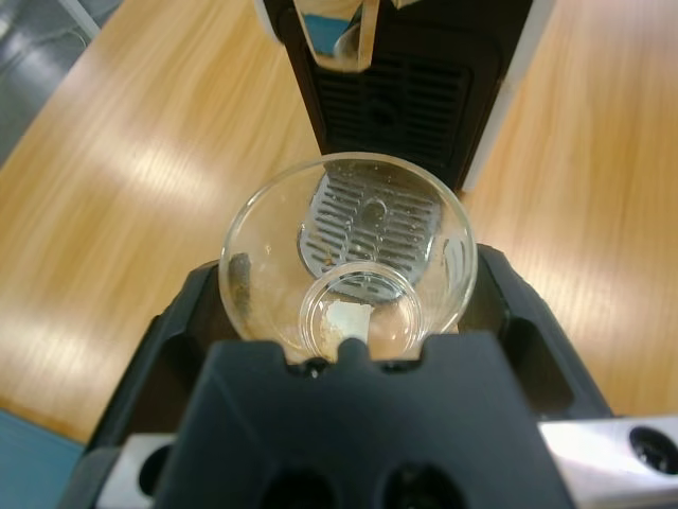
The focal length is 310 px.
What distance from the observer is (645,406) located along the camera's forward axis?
17.0 centimetres

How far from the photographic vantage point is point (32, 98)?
1496 mm

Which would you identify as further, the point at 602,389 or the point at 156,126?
the point at 156,126

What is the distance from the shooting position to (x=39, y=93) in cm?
149.6

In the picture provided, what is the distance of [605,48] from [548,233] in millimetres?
176

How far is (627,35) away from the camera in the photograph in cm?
24.4

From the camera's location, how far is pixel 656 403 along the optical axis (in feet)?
0.56

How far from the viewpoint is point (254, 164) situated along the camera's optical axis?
253 millimetres

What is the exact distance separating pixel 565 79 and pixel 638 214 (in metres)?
0.12

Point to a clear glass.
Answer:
(348, 259)

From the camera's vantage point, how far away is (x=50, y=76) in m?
1.52

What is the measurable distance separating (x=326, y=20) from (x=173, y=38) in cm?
33.6

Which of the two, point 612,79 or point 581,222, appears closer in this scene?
point 581,222

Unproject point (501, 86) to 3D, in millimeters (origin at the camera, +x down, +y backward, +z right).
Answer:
(-76, -127, 63)

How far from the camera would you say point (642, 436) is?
0.156 ft

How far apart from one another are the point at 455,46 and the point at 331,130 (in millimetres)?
79

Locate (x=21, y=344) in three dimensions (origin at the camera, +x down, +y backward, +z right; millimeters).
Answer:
(53, -234, -248)

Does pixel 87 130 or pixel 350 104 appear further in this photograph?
pixel 87 130
